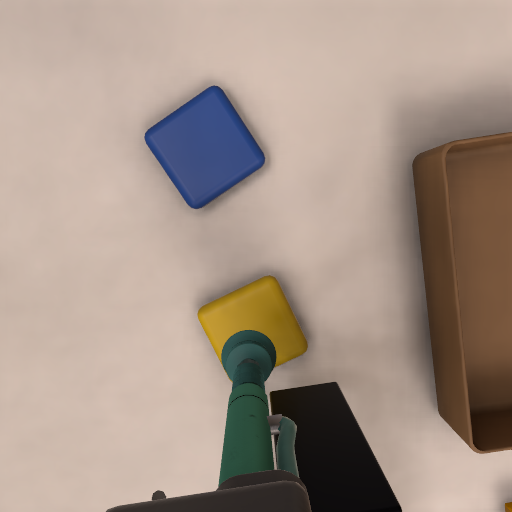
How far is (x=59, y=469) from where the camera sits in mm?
317

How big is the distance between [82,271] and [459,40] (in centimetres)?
34.2

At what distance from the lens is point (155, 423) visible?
0.314 meters

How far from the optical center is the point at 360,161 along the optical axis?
0.961 feet

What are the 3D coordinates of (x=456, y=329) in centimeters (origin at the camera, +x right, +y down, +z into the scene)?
(13.9, 5.1, 25.9)

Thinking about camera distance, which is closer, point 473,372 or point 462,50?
point 462,50

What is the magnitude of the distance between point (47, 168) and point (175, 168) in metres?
0.104

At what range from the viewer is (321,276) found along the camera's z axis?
302 millimetres

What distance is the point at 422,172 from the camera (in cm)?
27.4

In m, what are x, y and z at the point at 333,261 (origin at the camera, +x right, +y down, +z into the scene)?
(0.062, 0.004, 0.301)

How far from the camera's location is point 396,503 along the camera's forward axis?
0.156m

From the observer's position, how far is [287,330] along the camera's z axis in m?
0.290

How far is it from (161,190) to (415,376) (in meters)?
0.257

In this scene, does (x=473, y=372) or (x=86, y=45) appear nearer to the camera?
(x=86, y=45)

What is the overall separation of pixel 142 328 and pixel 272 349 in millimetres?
132

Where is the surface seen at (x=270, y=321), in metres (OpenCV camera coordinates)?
(0.011, 0.051, 0.289)

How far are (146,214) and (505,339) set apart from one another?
308 millimetres

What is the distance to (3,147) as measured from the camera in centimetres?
28.9

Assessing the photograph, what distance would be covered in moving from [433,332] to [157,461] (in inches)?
9.92

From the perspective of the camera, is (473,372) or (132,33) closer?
(132,33)

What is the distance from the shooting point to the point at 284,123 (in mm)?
289
